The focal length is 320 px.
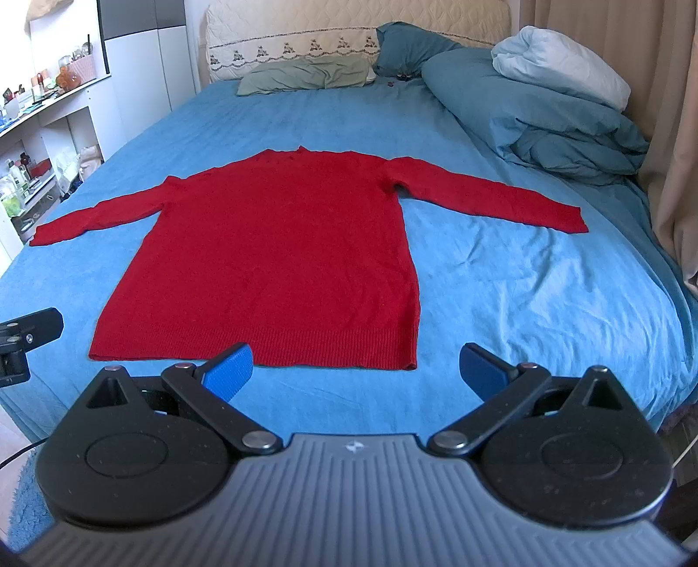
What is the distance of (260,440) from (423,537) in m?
0.038

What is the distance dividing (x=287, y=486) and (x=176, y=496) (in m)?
0.020

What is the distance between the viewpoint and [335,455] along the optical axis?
0.187 ft

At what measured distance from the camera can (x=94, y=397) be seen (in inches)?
2.58

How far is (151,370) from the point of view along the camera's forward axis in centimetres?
25.5

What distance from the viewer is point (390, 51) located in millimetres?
1385

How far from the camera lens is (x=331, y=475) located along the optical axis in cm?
5.2

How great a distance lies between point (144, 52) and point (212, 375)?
1.887 meters

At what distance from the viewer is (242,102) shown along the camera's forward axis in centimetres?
120.9

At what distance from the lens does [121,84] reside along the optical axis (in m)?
1.040

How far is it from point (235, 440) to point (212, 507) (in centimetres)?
2.0

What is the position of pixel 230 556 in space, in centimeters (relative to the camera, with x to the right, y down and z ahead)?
(-1.8, 3.8, 3.2)

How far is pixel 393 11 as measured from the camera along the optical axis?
1270 mm

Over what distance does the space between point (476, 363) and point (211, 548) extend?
109 mm

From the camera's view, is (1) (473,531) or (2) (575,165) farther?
(2) (575,165)

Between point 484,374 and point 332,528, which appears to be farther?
point 484,374

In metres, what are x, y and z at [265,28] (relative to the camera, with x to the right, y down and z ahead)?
(-0.489, -1.417, 1.278)

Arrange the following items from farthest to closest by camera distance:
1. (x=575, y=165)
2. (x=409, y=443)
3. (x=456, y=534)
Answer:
1. (x=575, y=165)
2. (x=409, y=443)
3. (x=456, y=534)

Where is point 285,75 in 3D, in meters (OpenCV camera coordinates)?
(-0.337, -1.043, 1.298)

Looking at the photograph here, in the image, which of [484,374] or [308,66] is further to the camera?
[308,66]

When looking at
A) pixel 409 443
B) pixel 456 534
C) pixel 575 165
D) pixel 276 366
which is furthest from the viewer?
pixel 575 165

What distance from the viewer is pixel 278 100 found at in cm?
119.0

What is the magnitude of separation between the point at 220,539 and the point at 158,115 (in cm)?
188.9
